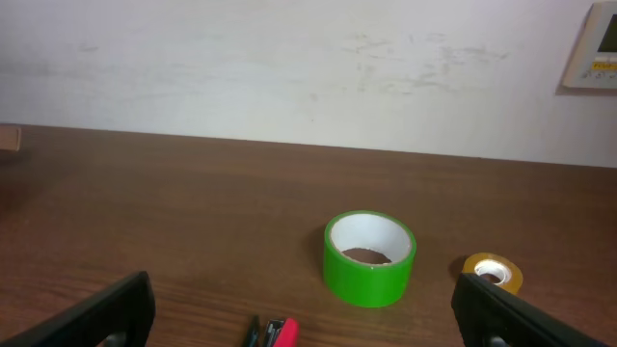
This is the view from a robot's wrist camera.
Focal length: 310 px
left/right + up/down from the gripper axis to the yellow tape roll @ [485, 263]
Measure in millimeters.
Go 187 millimeters right and 150 millimeters down.
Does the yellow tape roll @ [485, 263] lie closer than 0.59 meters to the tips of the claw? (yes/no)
Yes.
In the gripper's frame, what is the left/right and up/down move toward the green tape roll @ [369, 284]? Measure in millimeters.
Go 57 millimeters right and 137 millimeters down.
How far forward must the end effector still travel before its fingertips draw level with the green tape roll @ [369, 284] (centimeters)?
14.2 centimeters forward.
